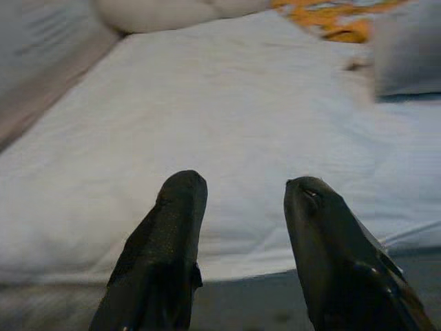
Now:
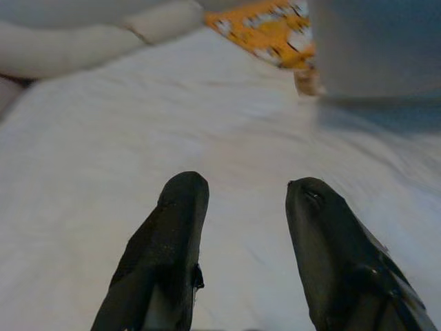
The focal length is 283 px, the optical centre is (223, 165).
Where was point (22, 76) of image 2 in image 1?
[120, 28]
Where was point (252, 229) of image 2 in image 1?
[274, 115]
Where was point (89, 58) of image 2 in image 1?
[174, 22]
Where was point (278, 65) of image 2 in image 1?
[323, 36]
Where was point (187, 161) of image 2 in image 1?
[239, 84]
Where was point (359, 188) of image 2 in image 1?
[351, 103]
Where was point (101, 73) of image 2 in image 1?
[181, 33]
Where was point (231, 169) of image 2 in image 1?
[269, 90]
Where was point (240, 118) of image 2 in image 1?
[283, 65]
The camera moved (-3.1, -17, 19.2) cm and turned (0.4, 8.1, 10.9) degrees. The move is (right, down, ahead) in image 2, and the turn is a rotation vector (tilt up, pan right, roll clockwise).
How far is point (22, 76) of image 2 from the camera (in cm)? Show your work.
In image 1: (120, 28)
Lens distortion: small
With the camera's turn undone = (120, 28) rotated by (-0.4, -8.1, -10.9) degrees = (46, 48)
Shift in y = 48 − 76 = -28 px
Pixels from centre = 48 − 165 = -117 px
Depth = (focal length × move down − pixels from centre × move ahead) / shift = (283 × (-17) − (-117) × 19.2) / (-28) = (-4811 − (-2246.4)) / (-28) = -2564.6 / (-28) = 91.6 cm
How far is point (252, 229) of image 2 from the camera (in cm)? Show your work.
In image 1: (274, 115)
Lens distortion: small
With the camera's turn undone = (274, 115) rotated by (-0.4, -8.1, -10.9) degrees = (224, 113)
Shift in y = 113 − 229 = -116 px
Pixels from centre = 113 − 165 = -52 px
Depth = (focal length × move down − pixels from centre × move ahead) / shift = (283 × (-17) − (-52) × 19.2) / (-116) = (-4811 − (-998.4)) / (-116) = -3812.6 / (-116) = 32.9 cm
